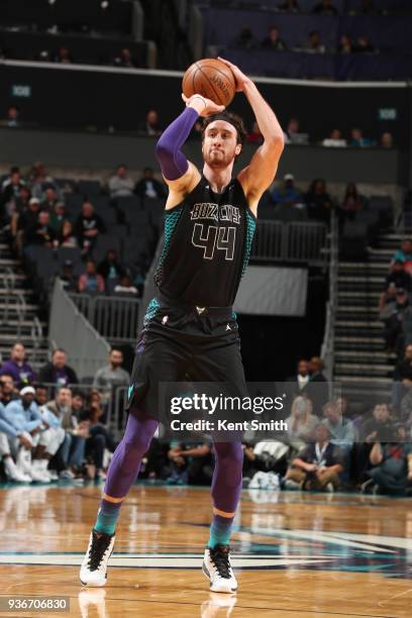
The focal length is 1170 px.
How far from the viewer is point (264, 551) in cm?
768

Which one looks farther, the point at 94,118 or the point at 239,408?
the point at 94,118

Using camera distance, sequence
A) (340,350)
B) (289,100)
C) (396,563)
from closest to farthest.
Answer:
(396,563), (340,350), (289,100)

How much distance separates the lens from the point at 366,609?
16.9 ft

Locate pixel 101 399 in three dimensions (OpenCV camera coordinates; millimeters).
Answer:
(-1645, 1422, 18484)

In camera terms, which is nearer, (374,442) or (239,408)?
(239,408)

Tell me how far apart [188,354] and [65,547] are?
6.85 feet

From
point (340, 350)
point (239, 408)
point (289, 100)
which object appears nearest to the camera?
point (239, 408)

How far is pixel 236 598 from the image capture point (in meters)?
5.59

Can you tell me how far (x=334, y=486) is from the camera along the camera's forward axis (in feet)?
55.0

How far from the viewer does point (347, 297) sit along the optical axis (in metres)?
24.2

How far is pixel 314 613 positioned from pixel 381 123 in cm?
2531

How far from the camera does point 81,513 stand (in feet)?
34.6

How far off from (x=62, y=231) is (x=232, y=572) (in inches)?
715

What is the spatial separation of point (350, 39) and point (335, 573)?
25115 millimetres

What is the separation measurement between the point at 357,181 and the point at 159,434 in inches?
519

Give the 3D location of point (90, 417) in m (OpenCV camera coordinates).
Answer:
(-1.73, 1.63, 17.62)

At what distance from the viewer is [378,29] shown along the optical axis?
3027 cm

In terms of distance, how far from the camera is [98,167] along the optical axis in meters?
28.8

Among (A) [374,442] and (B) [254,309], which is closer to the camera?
(A) [374,442]

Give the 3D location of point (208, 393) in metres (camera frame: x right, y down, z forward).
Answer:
(0.01, 0.44, 6.09)

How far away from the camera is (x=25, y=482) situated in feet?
52.0

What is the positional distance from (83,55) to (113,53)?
0.75 meters
